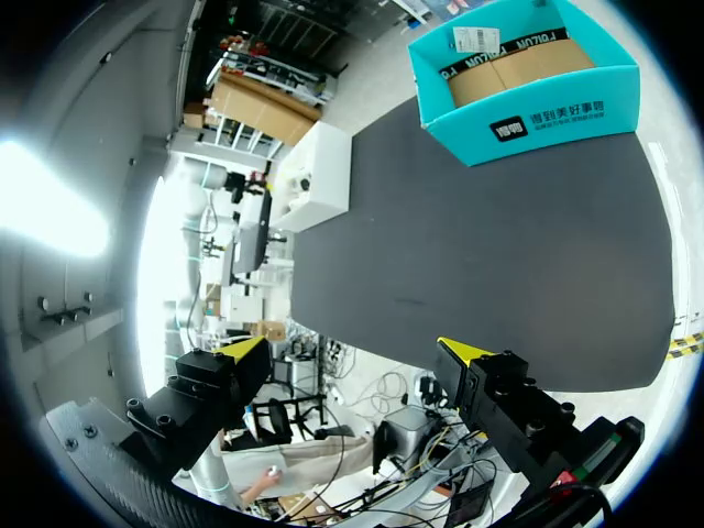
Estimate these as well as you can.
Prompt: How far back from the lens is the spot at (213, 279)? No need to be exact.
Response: 401 centimeters.

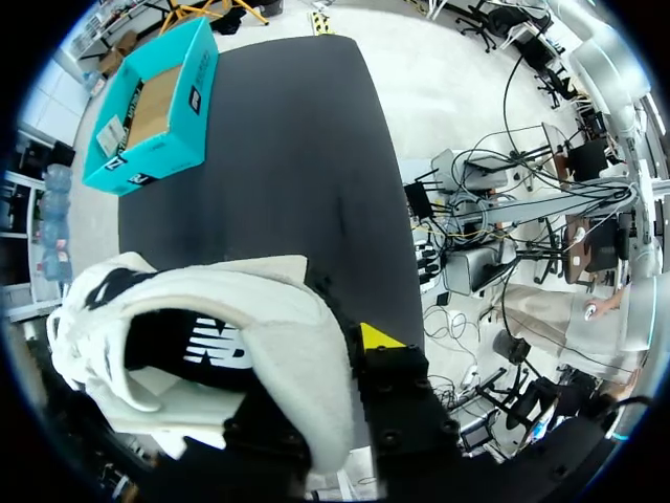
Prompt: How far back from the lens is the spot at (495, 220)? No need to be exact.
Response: 92 centimeters.

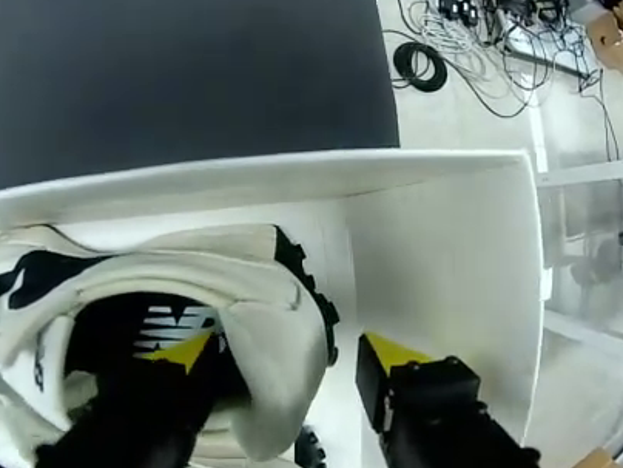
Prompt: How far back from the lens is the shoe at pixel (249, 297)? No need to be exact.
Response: 10 centimeters.

